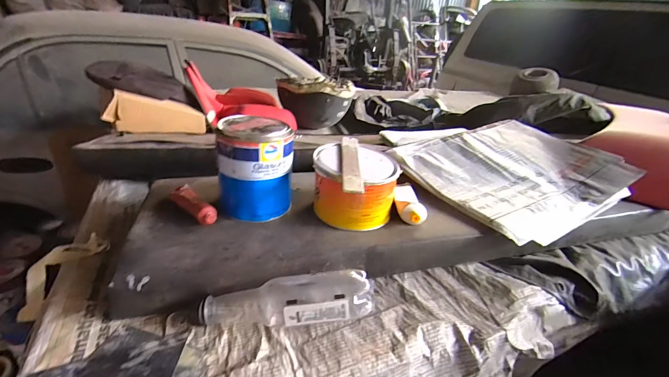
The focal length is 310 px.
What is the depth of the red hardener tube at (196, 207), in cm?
44.1
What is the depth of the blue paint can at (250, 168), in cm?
44.2
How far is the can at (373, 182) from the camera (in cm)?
45.9
